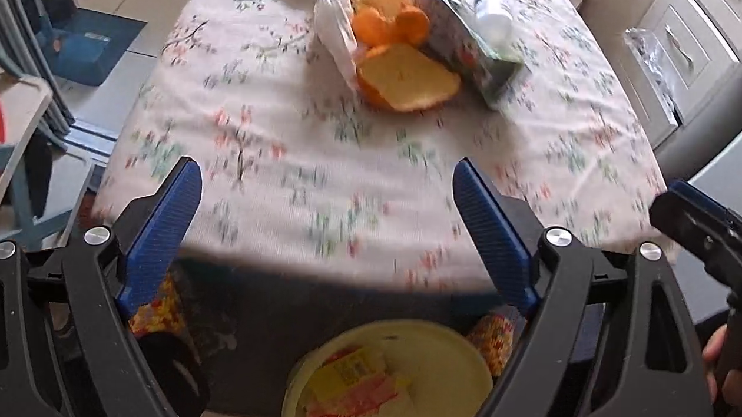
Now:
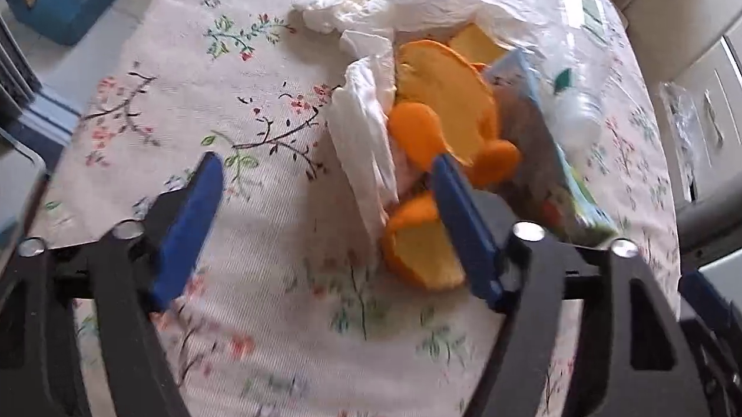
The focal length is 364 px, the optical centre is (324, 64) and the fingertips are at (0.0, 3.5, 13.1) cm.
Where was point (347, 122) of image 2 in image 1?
[323, 17]
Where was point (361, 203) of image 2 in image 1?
[341, 68]
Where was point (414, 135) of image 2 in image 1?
[366, 26]
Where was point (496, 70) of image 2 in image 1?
out of view
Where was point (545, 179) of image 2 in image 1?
[459, 38]
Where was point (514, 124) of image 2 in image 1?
[432, 15]
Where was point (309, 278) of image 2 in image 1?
[316, 110]
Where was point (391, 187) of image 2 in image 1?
[354, 44]
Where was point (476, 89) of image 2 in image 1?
out of view
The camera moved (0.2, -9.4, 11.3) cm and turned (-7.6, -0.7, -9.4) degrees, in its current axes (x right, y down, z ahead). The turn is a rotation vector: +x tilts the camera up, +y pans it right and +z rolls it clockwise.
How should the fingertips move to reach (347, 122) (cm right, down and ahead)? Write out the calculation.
In image 1: (323, 17)
Lens distortion: small
Corrected for the turn = (323, 17) rotated by (7.6, 0.7, 9.4) degrees = (339, -32)
Parallax in y = -32 - 122 = -154 px
Pixels from centre = -32 - 64 = -96 px
Depth = (focal length · move down - pixels from centre · move ahead) / parallax = (364 · (-9.4) - (-96) · 11.3) / (-154) = (-3421.6 - (-1084.8)) / (-154) = -2336.8 / (-154) = 15.2 cm
Right of the camera = (x - centre x) · depth / focal length = (347 - 324) · 15.2 / 364 = 1.0 cm
Down from the camera = (y - centre y) · depth / focal length = (122 - 64) · 15.2 / 364 = 2.4 cm
From the fingertips = (right, down, depth) - fingertips = (1.0, 2.4, 15.2) - (0.0, 3.5, 13.1) = (1.0, -1.1, 2.1) cm
Would the fingertips close on that exact spot? no
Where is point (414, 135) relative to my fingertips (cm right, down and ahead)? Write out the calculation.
In image 1: (366, 26)
Lens distortion: small
Corrected for the turn = (366, 26) rotated by (7.6, 0.7, 9.4) degrees = (381, -16)
Parallax in y = -16 - 135 = -151 px
Pixels from centre = -16 - 64 = -80 px
Depth = (focal length · move down - pixels from centre · move ahead) / parallax = (364 · (-9.4) - (-80) · 11.3) / (-151) = (-3421.6 - (-904)) / (-151) = -2517.6 / (-151) = 16.7 cm
Right of the camera ≈ 4.3 cm
Down from the camera ≈ 3.4 cm
From the fingertips = (right, down, depth) - fingertips = (4.3, 3.4, 16.7) - (0.0, 3.5, 13.1) = (4.3, -0.1, 3.6) cm
Would the fingertips close on that exact spot? no
